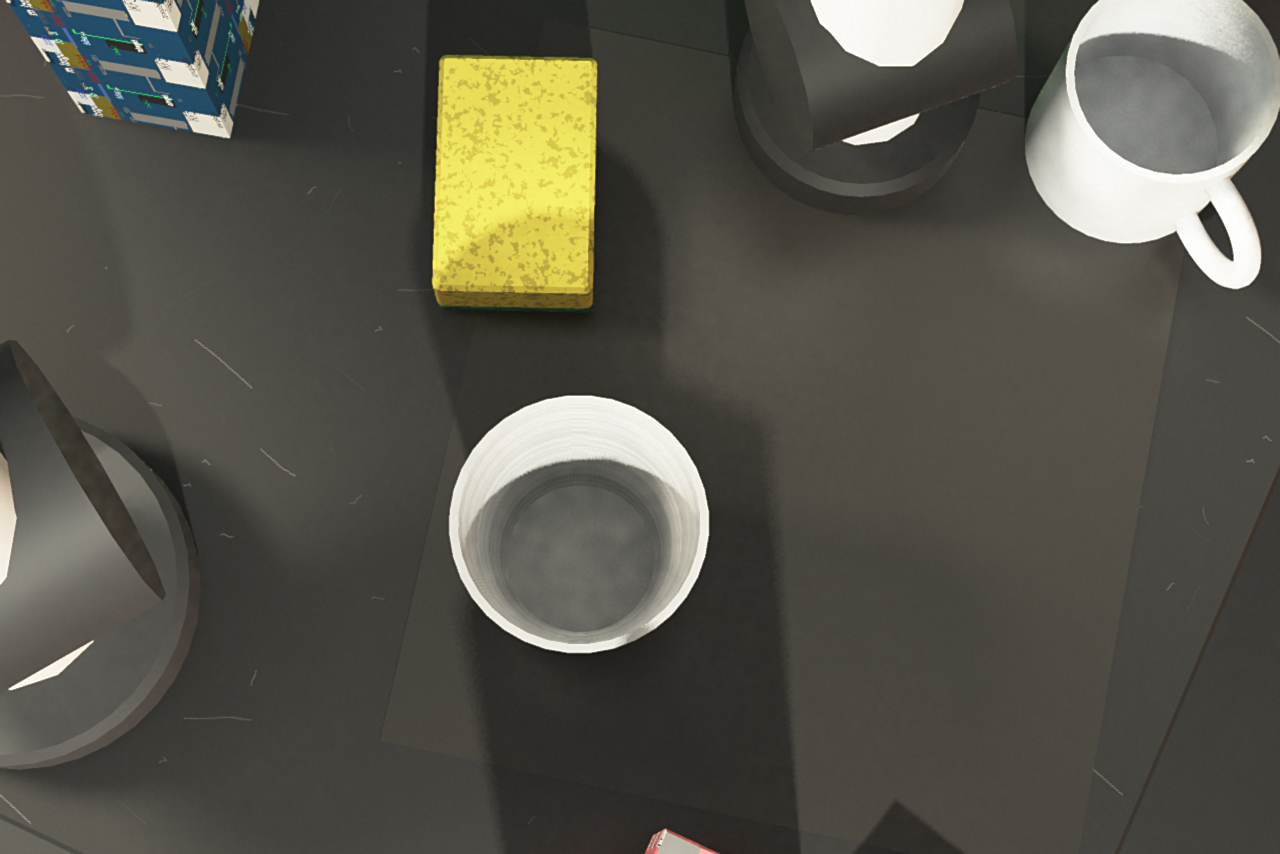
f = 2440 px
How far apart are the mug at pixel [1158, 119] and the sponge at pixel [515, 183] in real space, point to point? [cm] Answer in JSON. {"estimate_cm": 26.2}
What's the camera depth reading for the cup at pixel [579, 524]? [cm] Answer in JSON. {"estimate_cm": 95.1}
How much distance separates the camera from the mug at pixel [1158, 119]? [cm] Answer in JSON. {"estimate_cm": 98.5}
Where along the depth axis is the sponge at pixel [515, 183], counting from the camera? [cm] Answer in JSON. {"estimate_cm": 94.3}
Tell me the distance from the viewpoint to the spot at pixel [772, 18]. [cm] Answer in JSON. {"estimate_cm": 87.5}
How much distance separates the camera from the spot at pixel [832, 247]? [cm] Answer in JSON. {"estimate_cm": 97.7}
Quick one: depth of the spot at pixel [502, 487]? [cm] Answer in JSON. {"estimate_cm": 90.5}
